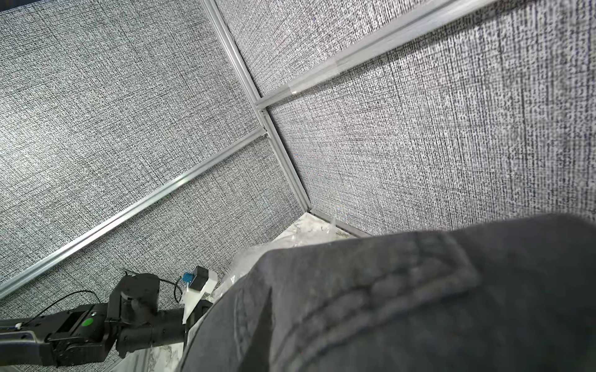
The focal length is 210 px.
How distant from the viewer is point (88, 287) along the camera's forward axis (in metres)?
0.670

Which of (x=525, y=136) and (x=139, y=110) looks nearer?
(x=525, y=136)

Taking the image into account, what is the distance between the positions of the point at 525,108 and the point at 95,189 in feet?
3.214

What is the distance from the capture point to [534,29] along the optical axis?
206 mm

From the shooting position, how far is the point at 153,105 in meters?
0.688

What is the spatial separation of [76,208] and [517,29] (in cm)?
101.3

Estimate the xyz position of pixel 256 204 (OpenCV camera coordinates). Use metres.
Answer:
(-0.148, 0.095, 0.894)

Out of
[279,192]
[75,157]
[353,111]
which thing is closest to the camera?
[353,111]

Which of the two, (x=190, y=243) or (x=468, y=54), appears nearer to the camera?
(x=468, y=54)

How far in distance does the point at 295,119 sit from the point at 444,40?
458 millimetres

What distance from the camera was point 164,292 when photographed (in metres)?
0.775

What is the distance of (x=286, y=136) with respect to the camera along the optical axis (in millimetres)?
811

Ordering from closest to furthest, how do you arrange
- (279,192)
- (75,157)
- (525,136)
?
(525,136)
(75,157)
(279,192)

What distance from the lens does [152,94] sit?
683 millimetres

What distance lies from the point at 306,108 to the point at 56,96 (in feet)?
2.308

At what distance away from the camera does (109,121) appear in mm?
643

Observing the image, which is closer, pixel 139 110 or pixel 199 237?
pixel 139 110

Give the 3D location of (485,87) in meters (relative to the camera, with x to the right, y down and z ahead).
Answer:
(0.243, -0.108, 0.258)

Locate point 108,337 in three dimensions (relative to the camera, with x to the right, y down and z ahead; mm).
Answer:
(-311, 251, 356)

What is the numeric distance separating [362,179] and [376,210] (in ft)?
0.298

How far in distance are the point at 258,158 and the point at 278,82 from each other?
30.9 cm

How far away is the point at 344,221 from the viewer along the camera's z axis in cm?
76.1

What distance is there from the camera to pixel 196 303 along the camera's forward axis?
0.415 meters
